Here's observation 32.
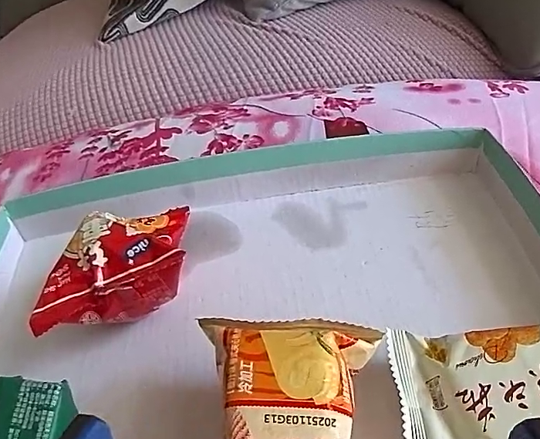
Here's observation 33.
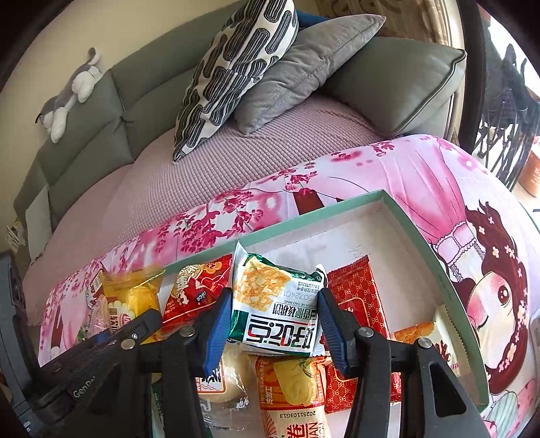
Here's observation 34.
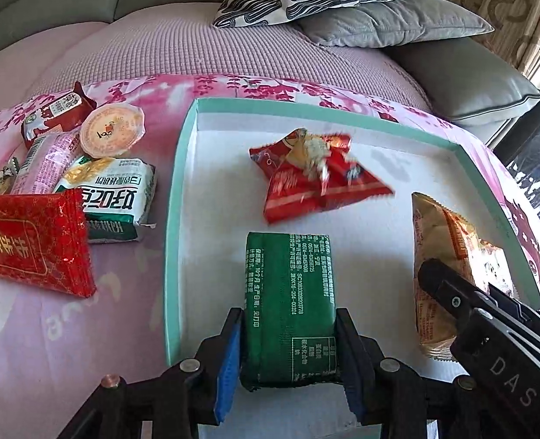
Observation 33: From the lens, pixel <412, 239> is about 15.9 centimetres away.
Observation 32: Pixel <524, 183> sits 21.9 centimetres from the camera.
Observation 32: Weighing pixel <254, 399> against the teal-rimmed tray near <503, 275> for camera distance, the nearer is pixel <254, 399>.
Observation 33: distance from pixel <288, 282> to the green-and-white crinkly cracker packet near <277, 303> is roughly 1.4 centimetres
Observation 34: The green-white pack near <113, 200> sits 12.8 centimetres from the camera.
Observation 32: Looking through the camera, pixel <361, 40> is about 42.1 centimetres away.
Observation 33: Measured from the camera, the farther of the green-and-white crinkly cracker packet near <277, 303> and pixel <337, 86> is pixel <337, 86>.
